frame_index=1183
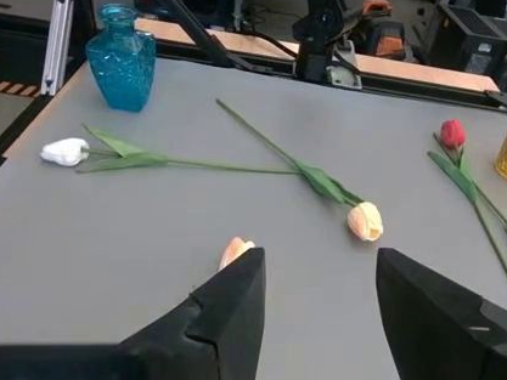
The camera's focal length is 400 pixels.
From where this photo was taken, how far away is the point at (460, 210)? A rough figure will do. ~47 centimetres
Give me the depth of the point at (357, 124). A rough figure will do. ~59 centimetres
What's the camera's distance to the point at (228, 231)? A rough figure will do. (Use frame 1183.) ~41 centimetres
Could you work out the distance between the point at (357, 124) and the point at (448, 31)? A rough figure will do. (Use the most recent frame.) ~194 centimetres
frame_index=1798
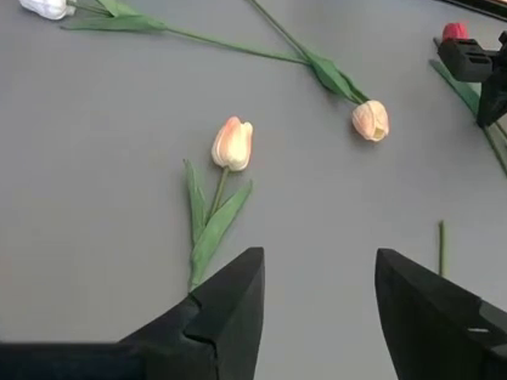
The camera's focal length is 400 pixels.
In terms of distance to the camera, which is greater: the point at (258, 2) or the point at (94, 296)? the point at (258, 2)
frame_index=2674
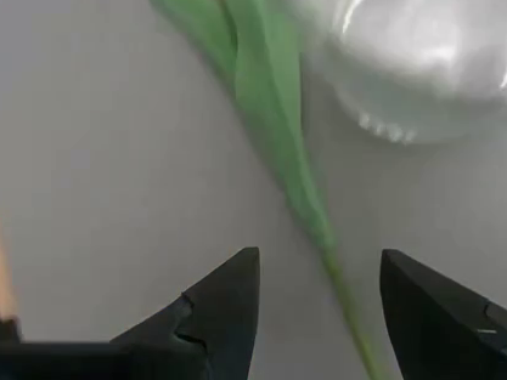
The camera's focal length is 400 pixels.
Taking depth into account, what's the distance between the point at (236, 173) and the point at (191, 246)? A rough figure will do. ~3 centimetres
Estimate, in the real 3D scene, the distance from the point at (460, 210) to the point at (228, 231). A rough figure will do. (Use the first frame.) ~29 centimetres
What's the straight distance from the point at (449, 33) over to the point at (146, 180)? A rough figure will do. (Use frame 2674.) ~11 centimetres
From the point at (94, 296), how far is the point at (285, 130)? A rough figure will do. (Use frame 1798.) ~22 centimetres
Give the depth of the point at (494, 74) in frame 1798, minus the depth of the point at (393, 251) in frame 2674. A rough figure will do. 28 centimetres
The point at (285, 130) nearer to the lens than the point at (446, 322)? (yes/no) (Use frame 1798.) no
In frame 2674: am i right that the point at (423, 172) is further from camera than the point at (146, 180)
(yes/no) no
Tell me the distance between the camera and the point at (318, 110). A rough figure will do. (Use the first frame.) ~60 centimetres
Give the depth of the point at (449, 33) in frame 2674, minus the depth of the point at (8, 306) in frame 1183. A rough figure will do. -23 centimetres
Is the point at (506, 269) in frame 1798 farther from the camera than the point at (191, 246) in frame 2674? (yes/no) yes
